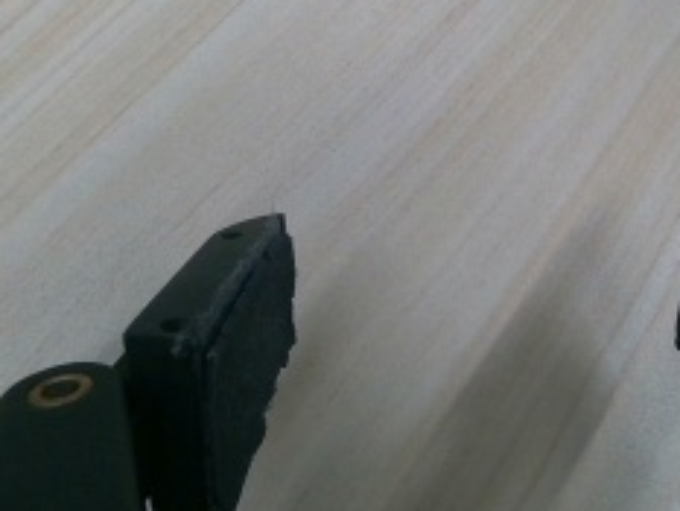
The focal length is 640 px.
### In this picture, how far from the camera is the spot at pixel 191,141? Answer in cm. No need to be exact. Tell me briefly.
Looking through the camera, the spot at pixel 191,141 is about 13 centimeters away.

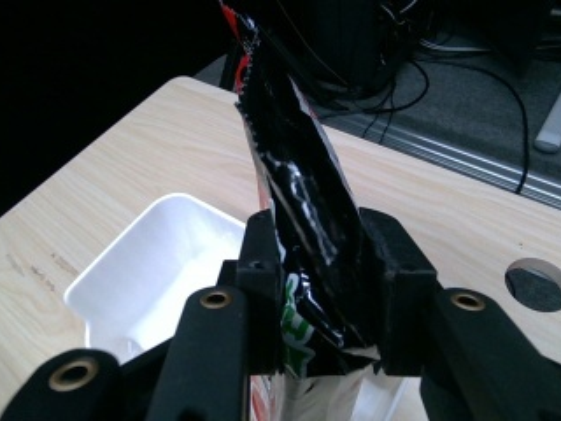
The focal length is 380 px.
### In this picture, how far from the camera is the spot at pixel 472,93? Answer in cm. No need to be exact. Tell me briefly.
Looking through the camera, the spot at pixel 472,93 is about 133 centimeters away.

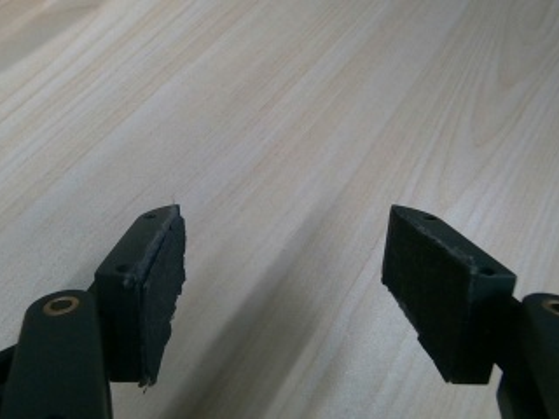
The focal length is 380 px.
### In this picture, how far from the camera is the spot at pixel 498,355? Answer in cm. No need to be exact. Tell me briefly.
Looking through the camera, the spot at pixel 498,355 is about 7 centimeters away.

